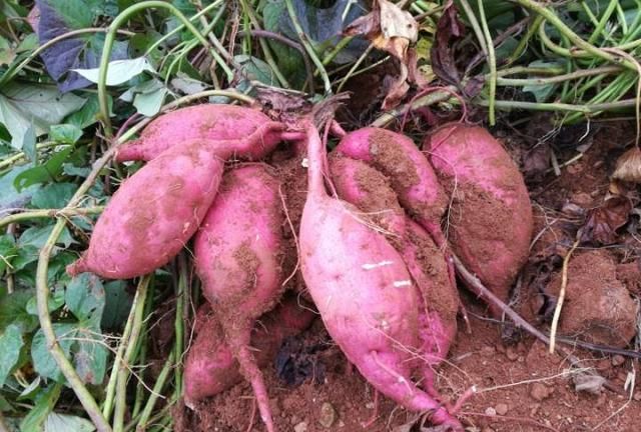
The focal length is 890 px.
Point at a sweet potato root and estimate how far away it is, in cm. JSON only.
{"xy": [364, 292], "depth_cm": 60.5}
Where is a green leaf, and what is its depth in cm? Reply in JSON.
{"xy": [118, 71], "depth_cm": 76.1}
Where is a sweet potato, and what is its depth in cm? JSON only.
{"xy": [412, 253], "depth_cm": 66.1}
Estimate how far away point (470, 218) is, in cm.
69.3
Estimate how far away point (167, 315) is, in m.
0.724
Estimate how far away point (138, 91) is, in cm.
76.7
